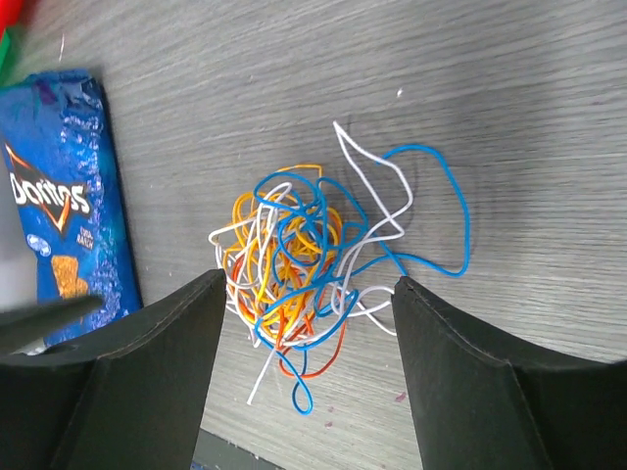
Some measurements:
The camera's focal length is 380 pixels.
Operator: Could you check if the spot at pixel (508, 106) is closer to the camera than 300 millimeters? Answer yes or no.
Robot: yes
Operator: Which one is deeper in the image, the spot at pixel (167, 111) or the spot at pixel (525, 298)?
Robot: the spot at pixel (167, 111)
Operator: Please verify whether the lens is less than 140 millimeters from the spot at pixel (81, 269). Answer yes or no.
Robot: no
